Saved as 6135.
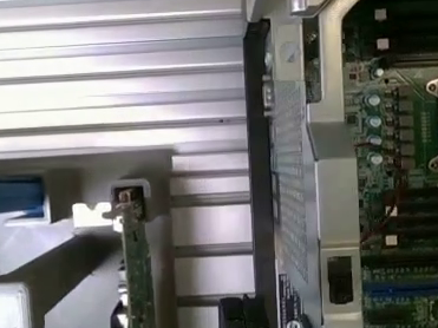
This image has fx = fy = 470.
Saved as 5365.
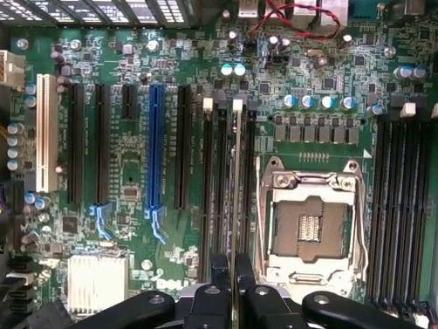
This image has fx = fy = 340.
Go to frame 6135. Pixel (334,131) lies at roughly 19.9 cm from the camera.
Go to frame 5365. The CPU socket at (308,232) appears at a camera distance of 25.6 cm.
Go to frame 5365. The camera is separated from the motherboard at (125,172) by 25.8 cm.
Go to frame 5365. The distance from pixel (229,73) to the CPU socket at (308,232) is 12.9 cm.
